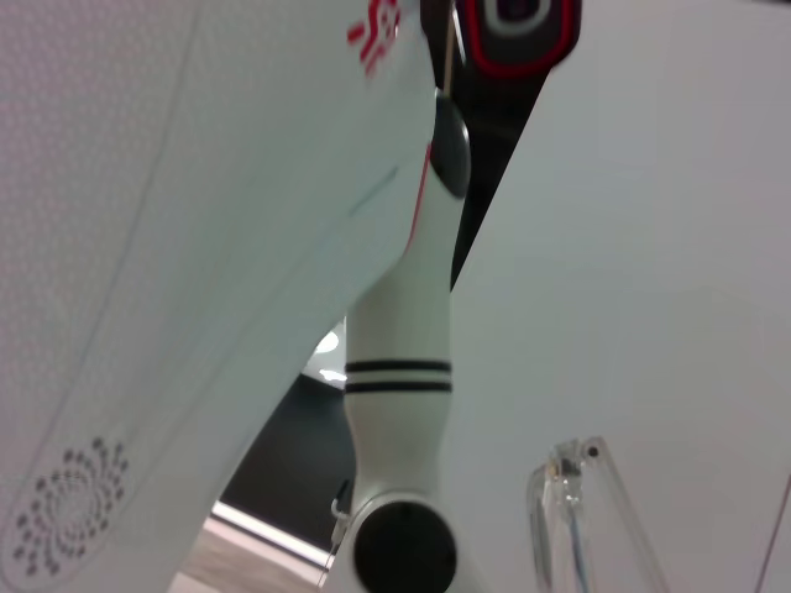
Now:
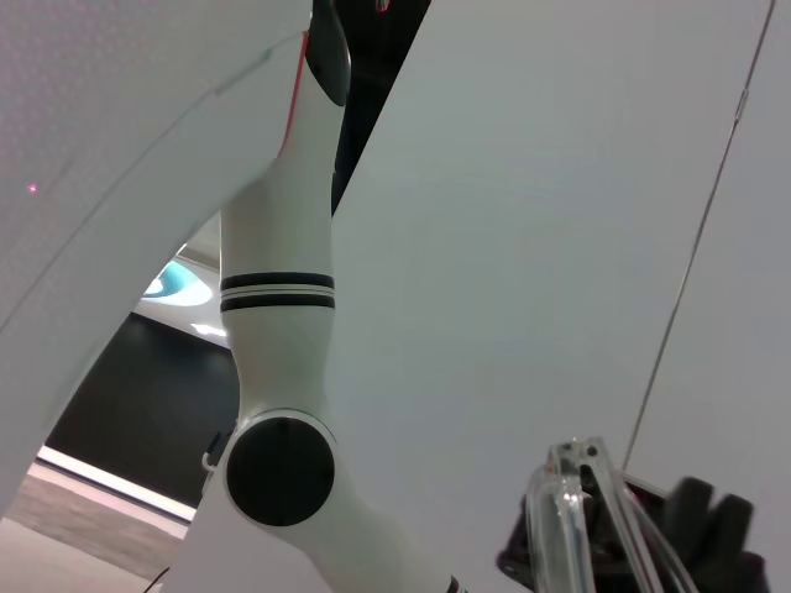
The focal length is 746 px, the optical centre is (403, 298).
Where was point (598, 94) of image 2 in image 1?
[728, 152]
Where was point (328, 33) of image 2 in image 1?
[449, 132]
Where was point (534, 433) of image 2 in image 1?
[667, 506]
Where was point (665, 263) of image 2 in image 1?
out of view
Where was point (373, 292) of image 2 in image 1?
[496, 358]
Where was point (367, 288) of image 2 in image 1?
[490, 354]
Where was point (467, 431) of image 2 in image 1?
[595, 503]
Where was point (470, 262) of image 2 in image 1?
[594, 327]
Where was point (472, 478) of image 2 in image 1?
[602, 553]
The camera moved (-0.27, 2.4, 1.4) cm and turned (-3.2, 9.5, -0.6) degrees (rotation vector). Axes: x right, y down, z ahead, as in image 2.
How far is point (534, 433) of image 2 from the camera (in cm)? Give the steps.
In image 1: (667, 506)
Lens distortion: small
Corrected for the turn = (667, 506) rotated by (3.2, -9.5, 0.6) degrees = (530, 456)
Shift in y = 456 - 433 = 23 px
Pixels from centre = 456 - 298 = 158 px
Depth = (focal length * move down - pixels from centre * move ahead) / shift = (746 * 2.4 - 158 * 1.4) / 23 = (1790.4 - 221.2) / 23 = 1569.2 / 23 = 68.2 cm
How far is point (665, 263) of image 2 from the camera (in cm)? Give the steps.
In image 1: out of view, so can't triangulate
Estimated depth ~ 72.8 cm
